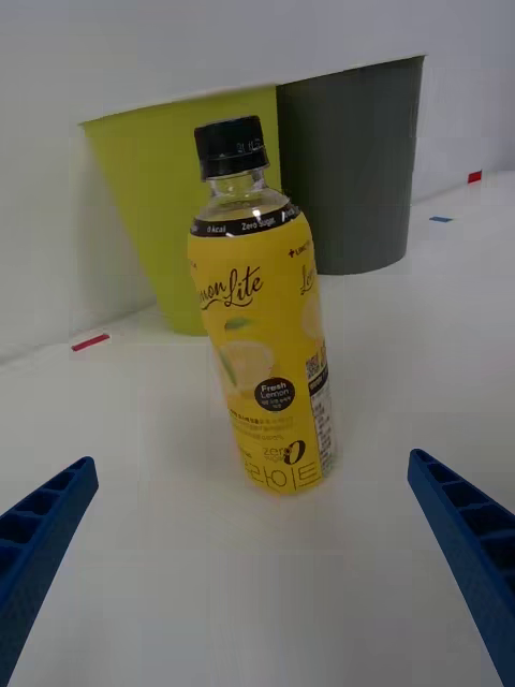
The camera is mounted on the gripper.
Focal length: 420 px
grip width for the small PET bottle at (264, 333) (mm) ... 60
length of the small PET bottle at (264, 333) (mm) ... 205
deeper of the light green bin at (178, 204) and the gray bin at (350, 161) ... gray bin
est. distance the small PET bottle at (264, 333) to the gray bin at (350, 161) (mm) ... 355
